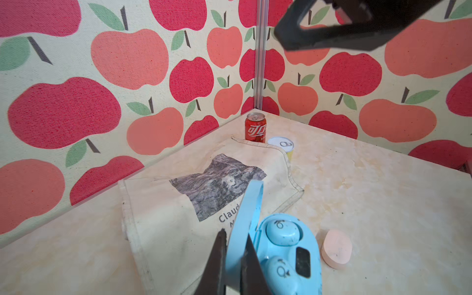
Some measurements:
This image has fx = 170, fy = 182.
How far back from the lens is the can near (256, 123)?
47.5 centimeters
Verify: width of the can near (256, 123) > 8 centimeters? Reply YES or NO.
NO
